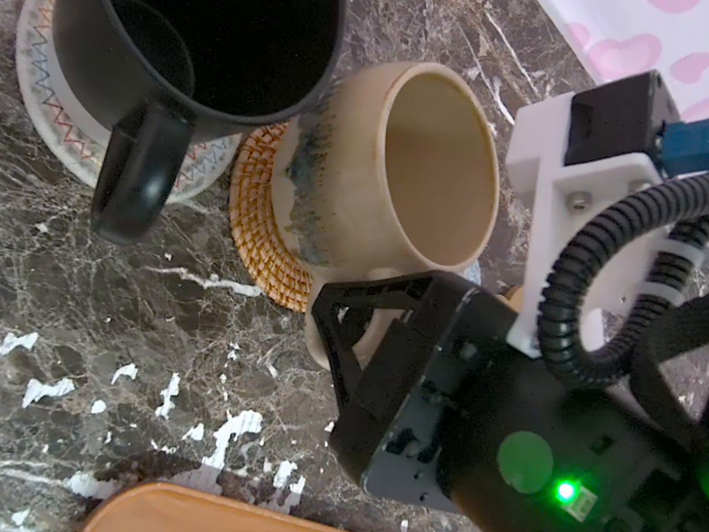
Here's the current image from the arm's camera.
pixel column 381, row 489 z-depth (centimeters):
15.8
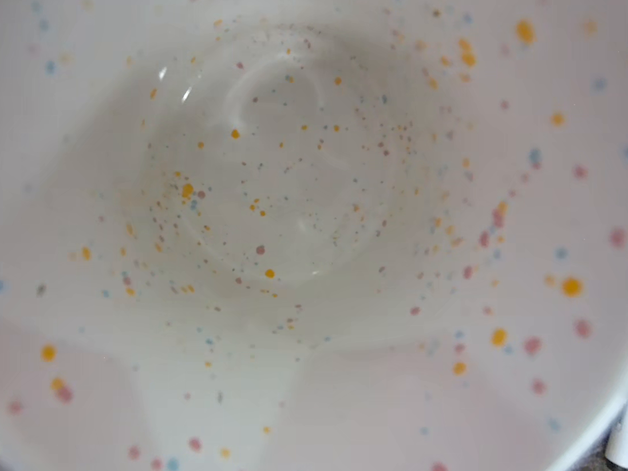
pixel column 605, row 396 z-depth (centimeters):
5.0
